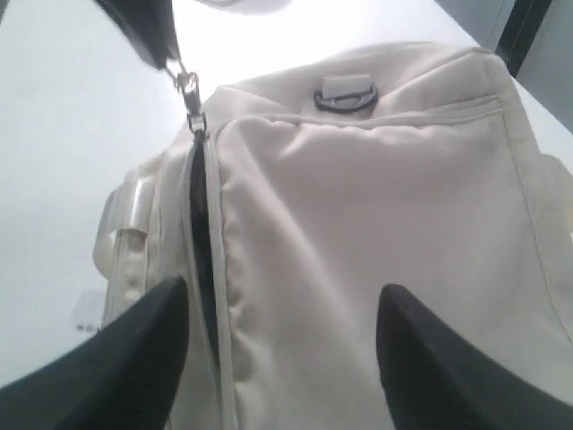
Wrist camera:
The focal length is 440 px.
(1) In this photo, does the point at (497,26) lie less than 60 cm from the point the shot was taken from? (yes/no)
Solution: no
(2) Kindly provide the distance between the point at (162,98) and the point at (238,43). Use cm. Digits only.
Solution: 15.5
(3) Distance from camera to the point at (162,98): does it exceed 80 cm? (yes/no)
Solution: no
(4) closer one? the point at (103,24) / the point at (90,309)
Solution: point at (90,309)
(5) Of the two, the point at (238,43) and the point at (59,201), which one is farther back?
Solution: point at (238,43)
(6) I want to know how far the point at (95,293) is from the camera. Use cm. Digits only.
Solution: 38.3
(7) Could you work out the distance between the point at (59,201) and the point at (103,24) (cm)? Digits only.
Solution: 36.5
